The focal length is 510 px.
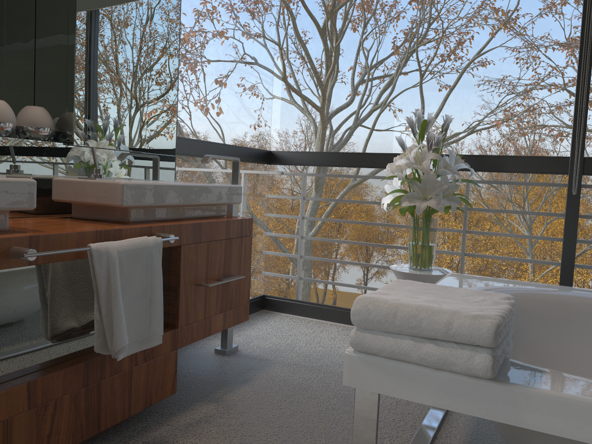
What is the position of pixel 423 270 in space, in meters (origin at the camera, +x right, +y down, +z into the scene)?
(0.62, 0.26, 2.50)

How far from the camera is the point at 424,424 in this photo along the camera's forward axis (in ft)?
6.18

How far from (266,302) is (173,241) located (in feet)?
5.94

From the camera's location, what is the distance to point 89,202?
1791mm

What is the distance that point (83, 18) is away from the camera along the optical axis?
199 cm

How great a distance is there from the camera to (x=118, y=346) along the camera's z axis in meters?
1.51

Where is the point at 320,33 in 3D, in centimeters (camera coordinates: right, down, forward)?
(72, -541, 1509)

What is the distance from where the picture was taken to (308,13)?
15044 millimetres

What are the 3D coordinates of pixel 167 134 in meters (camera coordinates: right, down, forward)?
(-0.63, -0.40, 2.49)

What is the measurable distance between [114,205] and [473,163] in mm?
1972

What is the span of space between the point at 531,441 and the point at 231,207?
1665mm

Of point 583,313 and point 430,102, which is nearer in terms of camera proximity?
point 583,313

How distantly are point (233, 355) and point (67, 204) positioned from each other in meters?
1.10

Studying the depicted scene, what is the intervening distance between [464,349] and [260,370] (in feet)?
4.94

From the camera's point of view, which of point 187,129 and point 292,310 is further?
point 187,129

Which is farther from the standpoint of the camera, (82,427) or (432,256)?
(432,256)

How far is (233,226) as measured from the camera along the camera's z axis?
223cm

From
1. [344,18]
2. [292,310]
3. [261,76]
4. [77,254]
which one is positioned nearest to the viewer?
[77,254]

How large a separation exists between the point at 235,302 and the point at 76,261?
2.85ft

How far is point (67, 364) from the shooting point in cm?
153

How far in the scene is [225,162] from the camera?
1499 centimetres

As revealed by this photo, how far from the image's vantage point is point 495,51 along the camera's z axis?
473cm

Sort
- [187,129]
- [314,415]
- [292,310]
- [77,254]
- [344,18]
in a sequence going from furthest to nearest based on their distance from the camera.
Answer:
[344,18] > [187,129] > [292,310] > [314,415] > [77,254]
